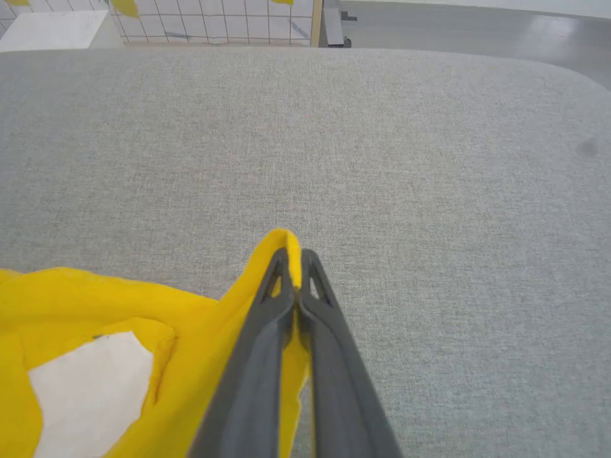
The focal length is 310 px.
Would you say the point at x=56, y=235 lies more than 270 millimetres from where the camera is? no
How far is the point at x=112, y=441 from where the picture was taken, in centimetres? 13.5
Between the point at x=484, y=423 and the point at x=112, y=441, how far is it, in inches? 6.8
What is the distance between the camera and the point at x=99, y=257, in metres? 0.161
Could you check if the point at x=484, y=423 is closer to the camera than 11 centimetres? no
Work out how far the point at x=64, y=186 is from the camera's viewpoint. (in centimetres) 18.1
